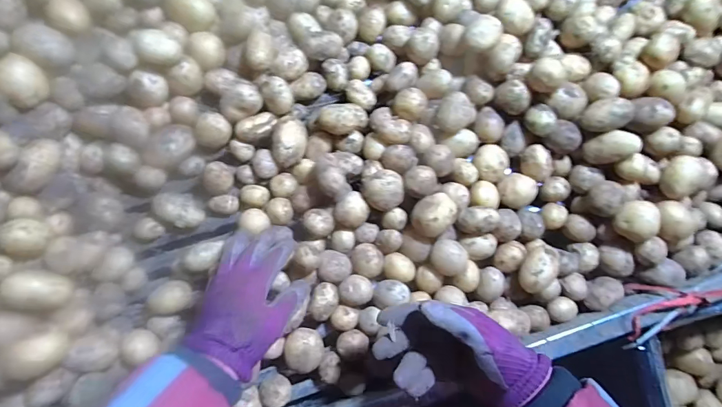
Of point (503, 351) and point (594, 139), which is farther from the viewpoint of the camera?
point (594, 139)

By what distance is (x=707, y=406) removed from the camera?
1.977 feet

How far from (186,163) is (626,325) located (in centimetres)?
58.4

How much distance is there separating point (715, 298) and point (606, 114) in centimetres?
25.6

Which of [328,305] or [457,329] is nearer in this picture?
[457,329]

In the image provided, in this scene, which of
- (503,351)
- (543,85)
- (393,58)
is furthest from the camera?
(393,58)

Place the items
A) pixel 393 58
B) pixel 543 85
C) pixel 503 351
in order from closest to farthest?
pixel 503 351
pixel 543 85
pixel 393 58

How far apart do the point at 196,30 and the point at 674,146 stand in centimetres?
61.1

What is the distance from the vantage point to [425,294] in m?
0.514

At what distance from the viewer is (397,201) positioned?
1.647ft

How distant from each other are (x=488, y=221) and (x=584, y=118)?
180mm

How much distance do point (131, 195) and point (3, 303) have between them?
0.180m

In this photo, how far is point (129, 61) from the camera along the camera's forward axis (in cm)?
47.0

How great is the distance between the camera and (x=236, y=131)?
517mm

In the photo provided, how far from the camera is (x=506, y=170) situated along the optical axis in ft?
1.821

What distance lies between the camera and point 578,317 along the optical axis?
1.649 ft

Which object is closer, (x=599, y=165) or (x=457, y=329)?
(x=457, y=329)

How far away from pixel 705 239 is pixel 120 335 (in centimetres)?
74.4

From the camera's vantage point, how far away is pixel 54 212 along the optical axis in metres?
0.473

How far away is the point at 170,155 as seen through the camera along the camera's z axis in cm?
51.1

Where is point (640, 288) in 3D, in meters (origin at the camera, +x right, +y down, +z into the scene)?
(0.366, 0.112, 0.526)

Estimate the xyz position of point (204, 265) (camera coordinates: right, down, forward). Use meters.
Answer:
(-0.196, 0.078, 0.502)

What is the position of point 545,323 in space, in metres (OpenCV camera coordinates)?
(0.230, 0.149, 0.499)
